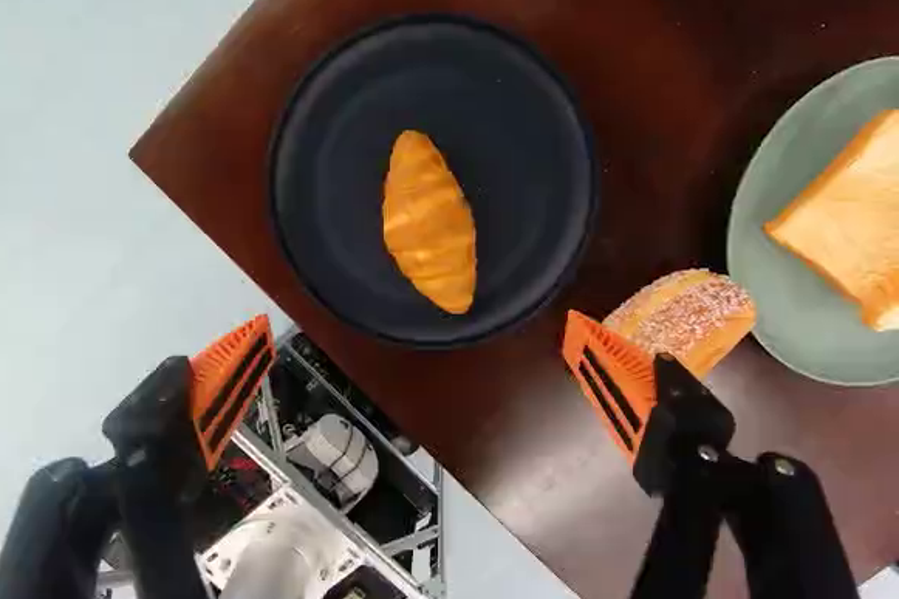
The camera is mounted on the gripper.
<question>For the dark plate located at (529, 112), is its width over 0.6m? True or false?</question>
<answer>false</answer>
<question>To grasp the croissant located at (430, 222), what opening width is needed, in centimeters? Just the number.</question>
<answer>6.7</answer>
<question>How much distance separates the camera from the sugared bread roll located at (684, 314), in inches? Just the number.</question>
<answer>10.1</answer>
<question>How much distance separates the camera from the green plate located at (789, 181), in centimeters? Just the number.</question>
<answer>28.0</answer>
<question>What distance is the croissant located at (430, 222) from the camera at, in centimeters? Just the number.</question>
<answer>26.3</answer>
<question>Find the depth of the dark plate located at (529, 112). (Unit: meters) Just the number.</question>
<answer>0.284</answer>
